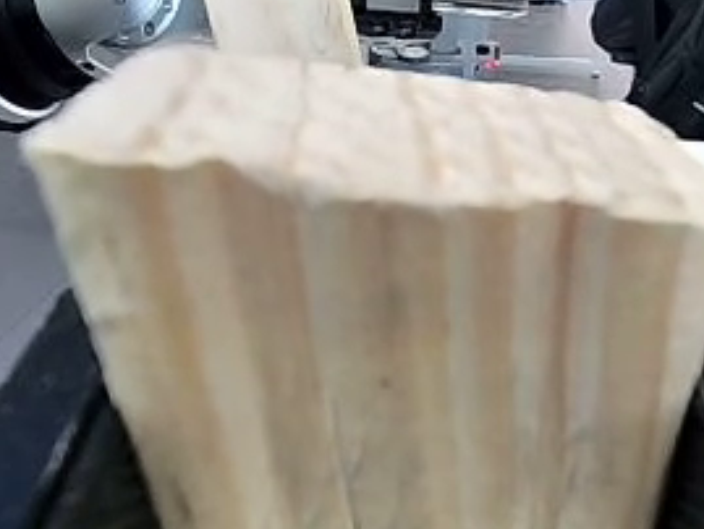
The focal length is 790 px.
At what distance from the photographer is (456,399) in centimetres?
6.5

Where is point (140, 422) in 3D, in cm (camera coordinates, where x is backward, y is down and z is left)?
(-6.8, 1.3, 1.7)

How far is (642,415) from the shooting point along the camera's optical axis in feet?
0.21

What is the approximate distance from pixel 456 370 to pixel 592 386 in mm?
11

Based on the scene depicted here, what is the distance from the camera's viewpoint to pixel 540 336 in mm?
61

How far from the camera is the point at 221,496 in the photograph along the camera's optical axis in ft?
0.23

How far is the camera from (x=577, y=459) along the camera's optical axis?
6.7 cm

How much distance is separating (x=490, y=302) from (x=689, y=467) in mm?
23

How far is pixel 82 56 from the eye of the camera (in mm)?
354

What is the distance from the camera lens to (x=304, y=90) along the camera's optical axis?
0.222 feet

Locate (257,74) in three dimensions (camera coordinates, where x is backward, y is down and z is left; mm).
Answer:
(-69, -17, 8)

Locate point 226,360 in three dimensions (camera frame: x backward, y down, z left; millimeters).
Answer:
(-64, 7, 10)

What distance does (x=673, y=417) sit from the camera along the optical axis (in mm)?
65

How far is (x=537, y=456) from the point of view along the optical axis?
6.7cm

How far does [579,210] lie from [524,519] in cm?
3.0

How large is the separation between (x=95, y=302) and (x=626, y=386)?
4.2 centimetres
